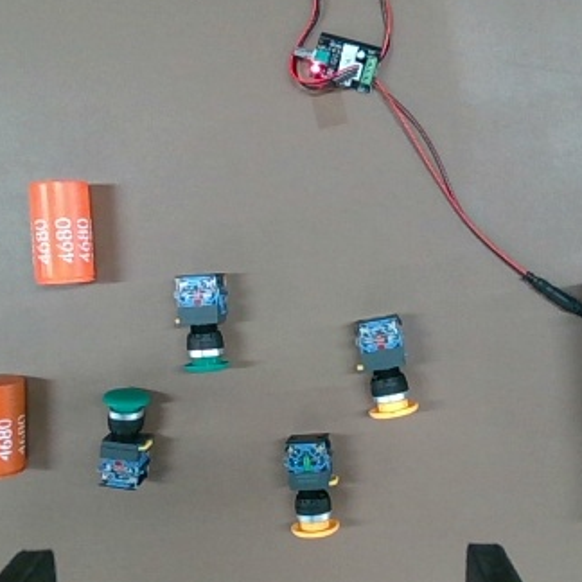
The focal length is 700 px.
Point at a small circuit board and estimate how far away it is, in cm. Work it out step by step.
Position in the image: (336, 54)
Edge pixels: (313, 53), (376, 71)
Size in pixels = sqrt((376 - 313)^2 + (71 - 53)^2) = 66 px
True size ≈ 4.9 cm
Depth = focal length * true size / size in pixels = 700 * 4.9 / 66 = 52.0 cm
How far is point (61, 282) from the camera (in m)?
0.554
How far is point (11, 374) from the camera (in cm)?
60.3
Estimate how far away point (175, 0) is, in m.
0.550
